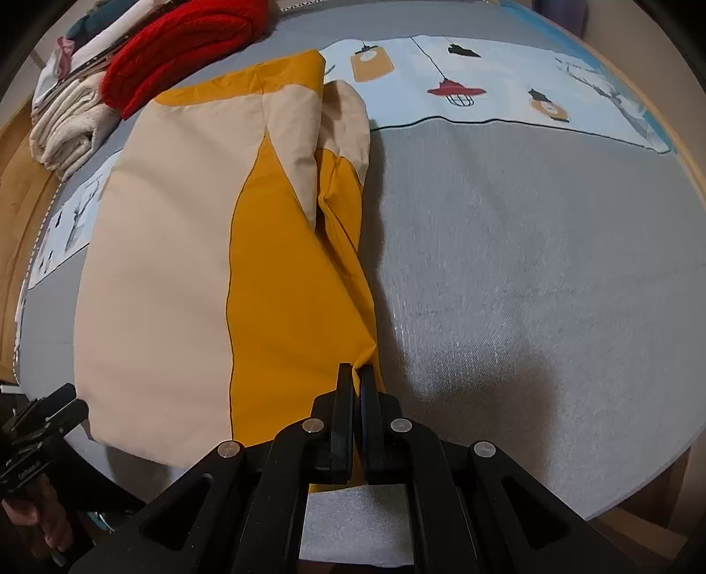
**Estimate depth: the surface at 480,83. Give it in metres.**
0.245 m

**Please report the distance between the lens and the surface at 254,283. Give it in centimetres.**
14.2 cm

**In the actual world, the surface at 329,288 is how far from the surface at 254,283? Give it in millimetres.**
43 mm

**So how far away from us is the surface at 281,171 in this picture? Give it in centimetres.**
15.6 cm

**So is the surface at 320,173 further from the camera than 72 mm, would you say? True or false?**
true

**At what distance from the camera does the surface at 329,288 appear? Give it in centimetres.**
13.5 cm

